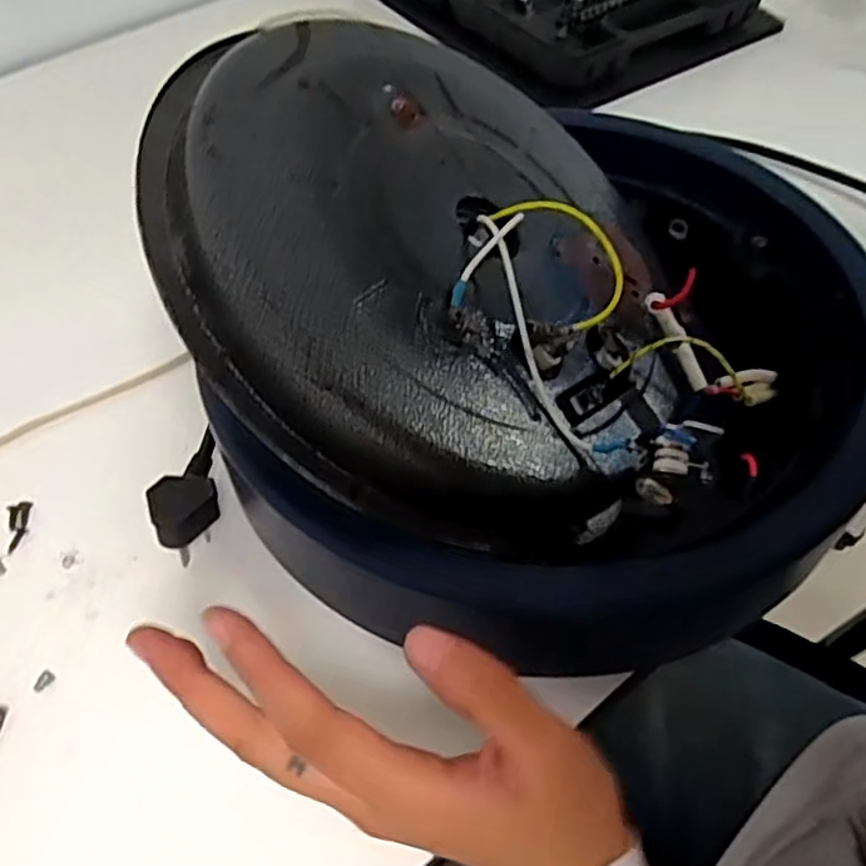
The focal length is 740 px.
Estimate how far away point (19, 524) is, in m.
0.37
